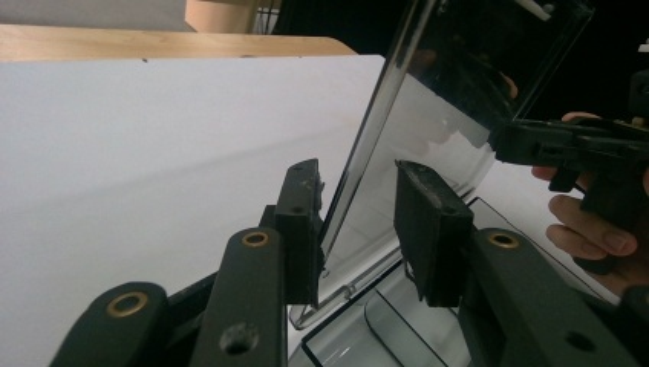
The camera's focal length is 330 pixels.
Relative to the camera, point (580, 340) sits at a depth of 4.6 cm.
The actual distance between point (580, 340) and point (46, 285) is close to 18.0 cm.
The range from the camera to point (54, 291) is 13.8 cm.
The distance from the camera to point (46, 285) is 13.9 cm.
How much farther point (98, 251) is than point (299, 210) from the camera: 8.0 cm.
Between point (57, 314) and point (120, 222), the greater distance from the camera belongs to point (120, 222).
